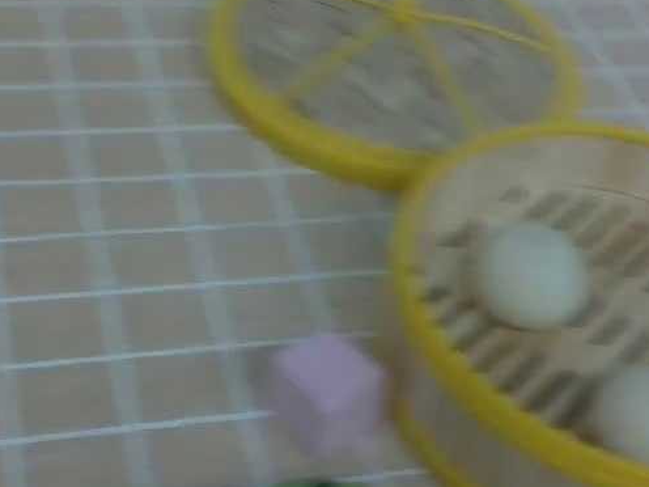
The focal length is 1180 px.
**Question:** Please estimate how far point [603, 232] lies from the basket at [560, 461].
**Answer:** Approximately 7.3 in

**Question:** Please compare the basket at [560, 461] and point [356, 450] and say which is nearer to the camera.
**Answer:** The basket at [560, 461]

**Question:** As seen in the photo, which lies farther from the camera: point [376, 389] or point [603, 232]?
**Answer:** Point [603, 232]

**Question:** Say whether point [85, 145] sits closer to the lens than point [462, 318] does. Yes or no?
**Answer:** No

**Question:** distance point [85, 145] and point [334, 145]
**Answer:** Approximately 5.2 in

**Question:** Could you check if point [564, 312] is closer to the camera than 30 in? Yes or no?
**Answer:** Yes

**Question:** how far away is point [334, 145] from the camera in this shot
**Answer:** Approximately 24.1 in

